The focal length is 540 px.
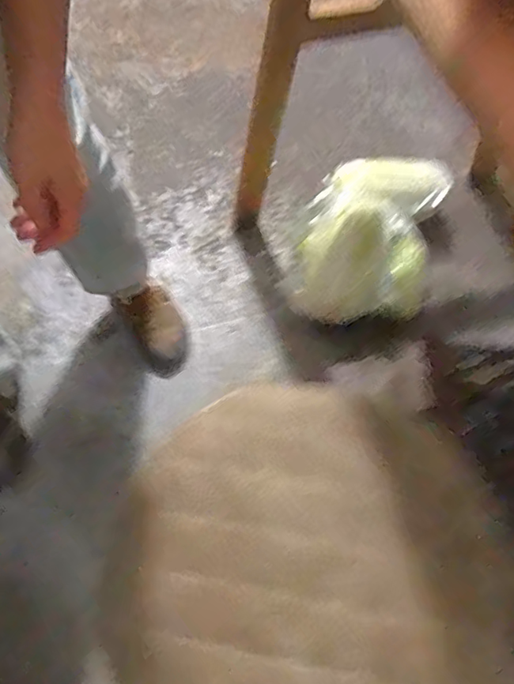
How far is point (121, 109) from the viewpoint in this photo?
1.346 meters

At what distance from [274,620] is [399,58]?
1.331 m

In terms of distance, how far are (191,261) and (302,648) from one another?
0.842 metres

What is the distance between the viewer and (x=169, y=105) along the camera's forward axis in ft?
4.521

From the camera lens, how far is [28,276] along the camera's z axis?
1097mm

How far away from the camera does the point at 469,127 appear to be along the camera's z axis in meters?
1.229

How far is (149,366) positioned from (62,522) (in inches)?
11.79

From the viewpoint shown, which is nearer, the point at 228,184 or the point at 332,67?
the point at 228,184

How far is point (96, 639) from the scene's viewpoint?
2.726ft

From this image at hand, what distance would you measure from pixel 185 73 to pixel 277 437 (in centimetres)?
129.9

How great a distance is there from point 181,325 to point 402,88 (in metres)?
0.833

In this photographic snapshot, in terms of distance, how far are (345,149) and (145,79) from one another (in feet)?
1.812

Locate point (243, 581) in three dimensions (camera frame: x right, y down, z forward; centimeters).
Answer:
(-0.9, 17.1, 38.4)

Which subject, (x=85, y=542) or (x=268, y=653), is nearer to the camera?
(x=268, y=653)

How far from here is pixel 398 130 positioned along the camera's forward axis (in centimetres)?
134.6

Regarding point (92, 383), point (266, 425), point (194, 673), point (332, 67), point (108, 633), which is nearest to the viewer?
point (194, 673)

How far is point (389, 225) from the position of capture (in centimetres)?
101.8

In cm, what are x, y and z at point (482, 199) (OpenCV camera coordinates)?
(50.2, -31.7, 120.0)

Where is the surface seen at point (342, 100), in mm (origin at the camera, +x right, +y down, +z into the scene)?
(222, -625, 1398)

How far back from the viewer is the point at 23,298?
3.486 feet

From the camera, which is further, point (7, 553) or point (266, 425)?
point (7, 553)

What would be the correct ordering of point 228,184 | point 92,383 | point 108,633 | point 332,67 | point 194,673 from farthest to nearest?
point 332,67 > point 228,184 > point 92,383 > point 108,633 > point 194,673

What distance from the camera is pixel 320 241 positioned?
3.386 feet
